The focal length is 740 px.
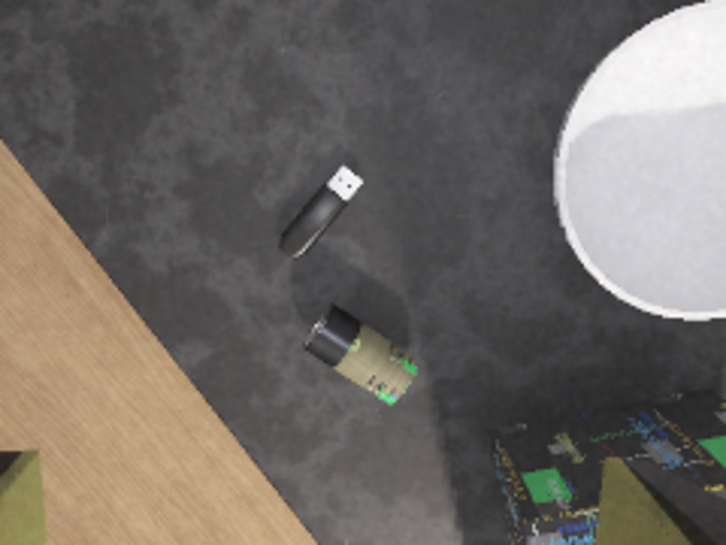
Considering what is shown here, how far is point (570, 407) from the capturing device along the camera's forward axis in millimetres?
379

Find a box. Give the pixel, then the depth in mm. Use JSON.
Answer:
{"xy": [645, 428], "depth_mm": 350}

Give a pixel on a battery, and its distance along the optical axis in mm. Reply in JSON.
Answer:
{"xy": [361, 355], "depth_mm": 343}

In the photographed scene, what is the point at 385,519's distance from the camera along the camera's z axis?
1.281 feet

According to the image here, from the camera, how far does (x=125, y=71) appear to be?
33.8cm

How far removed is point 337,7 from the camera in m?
0.335

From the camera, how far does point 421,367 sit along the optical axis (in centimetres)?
37.2

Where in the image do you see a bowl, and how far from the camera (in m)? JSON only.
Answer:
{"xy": [715, 158], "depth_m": 0.350}

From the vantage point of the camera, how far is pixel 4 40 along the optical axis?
0.334 m

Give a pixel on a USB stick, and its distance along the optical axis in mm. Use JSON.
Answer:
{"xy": [319, 213], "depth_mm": 346}
